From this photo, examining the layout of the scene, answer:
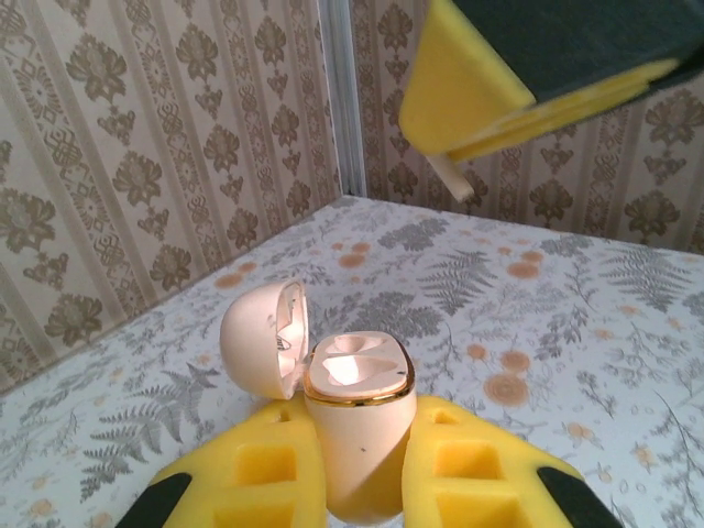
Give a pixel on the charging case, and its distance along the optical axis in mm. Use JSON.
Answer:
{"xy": [359, 391], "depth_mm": 75}

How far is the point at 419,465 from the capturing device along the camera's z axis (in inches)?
2.54

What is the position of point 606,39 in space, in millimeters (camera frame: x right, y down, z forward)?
(51, -45, 85)

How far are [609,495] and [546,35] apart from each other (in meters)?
0.336

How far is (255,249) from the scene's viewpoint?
708 millimetres

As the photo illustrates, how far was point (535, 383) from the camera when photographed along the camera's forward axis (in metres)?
0.402

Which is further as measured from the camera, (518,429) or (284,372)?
(518,429)

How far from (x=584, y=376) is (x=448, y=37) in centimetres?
39.3

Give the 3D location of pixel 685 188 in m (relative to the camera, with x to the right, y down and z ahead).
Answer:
(0.454, -0.105, 0.583)

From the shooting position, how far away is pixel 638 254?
0.570 metres

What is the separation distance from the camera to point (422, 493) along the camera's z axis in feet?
0.192

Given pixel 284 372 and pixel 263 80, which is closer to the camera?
pixel 284 372

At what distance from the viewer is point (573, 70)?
8.9cm

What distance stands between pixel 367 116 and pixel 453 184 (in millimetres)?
758

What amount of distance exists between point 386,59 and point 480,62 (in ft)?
2.416

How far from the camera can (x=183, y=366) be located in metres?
0.473

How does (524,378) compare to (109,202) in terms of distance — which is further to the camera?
(109,202)

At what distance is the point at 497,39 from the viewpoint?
0.306 ft
